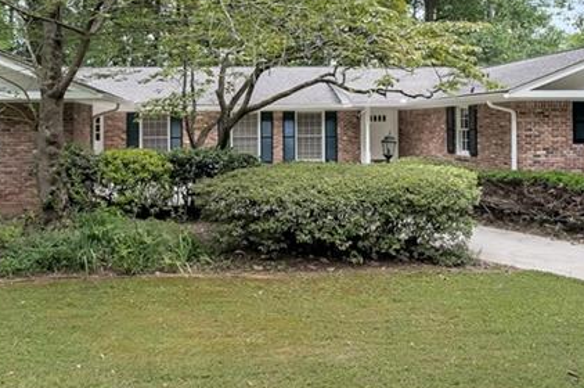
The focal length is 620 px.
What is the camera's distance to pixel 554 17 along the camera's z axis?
25.5 meters

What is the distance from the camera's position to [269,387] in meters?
4.12

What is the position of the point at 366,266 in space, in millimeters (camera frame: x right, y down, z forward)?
(862, 833, 7730)

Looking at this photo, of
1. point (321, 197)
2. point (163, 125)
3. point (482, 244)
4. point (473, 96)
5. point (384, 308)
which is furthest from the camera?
point (163, 125)

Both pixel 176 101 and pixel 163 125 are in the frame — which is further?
pixel 163 125

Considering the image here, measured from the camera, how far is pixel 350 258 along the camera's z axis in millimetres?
7759

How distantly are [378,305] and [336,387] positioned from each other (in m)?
2.01

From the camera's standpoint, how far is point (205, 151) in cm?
1211

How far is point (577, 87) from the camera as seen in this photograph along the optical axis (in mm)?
12318

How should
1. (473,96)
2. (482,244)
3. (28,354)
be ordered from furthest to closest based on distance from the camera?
1. (473,96)
2. (482,244)
3. (28,354)

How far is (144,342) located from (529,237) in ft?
25.3

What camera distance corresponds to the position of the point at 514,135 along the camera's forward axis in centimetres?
1255

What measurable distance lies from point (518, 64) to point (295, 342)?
12006 millimetres

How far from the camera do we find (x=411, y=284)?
6.90 m

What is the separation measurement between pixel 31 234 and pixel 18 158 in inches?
188

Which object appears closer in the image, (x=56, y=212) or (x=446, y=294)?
(x=446, y=294)

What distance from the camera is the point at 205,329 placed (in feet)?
17.1

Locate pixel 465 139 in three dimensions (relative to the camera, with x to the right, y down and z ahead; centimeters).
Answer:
(406, -137, 1495)

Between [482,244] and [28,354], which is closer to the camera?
[28,354]

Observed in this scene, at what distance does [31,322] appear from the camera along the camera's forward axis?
525 centimetres

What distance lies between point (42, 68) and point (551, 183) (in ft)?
27.9

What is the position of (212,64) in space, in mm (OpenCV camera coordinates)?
(-1413, -2286, 10521)

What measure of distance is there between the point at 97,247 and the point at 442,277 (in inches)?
157
